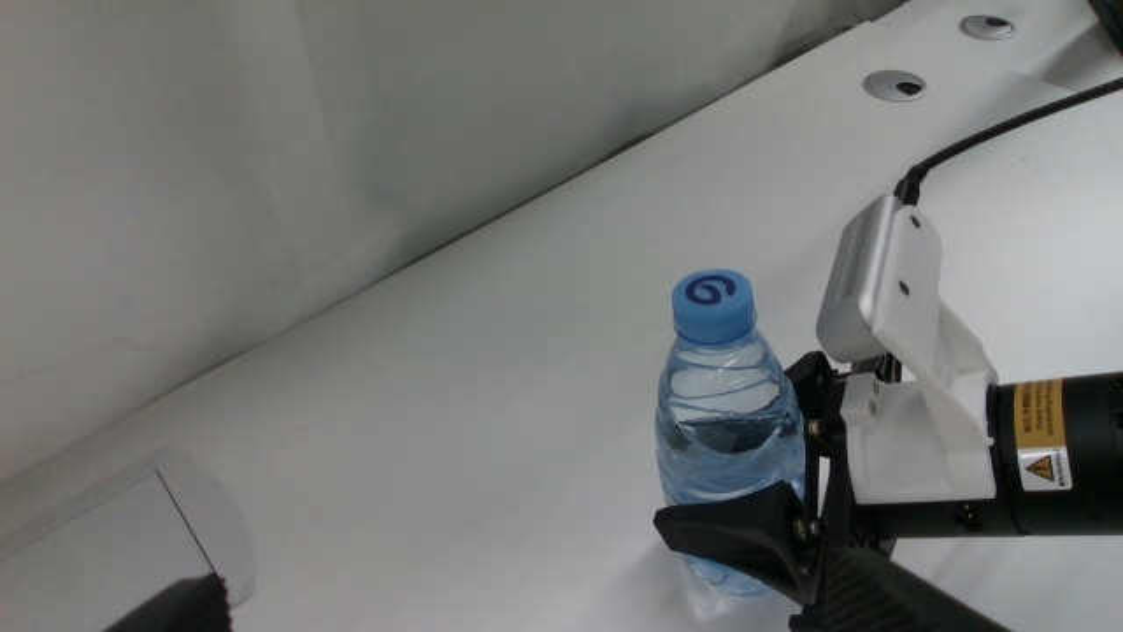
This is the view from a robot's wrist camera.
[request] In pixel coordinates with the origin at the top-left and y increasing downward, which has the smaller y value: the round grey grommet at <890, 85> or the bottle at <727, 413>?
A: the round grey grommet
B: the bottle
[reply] A
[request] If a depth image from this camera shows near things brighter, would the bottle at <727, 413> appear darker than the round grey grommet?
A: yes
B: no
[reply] B
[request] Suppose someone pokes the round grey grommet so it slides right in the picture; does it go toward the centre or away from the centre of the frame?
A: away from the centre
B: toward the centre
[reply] A
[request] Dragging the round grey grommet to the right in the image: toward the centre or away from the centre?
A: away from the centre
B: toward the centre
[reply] A
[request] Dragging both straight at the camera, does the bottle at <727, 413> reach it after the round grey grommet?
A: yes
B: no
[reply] B
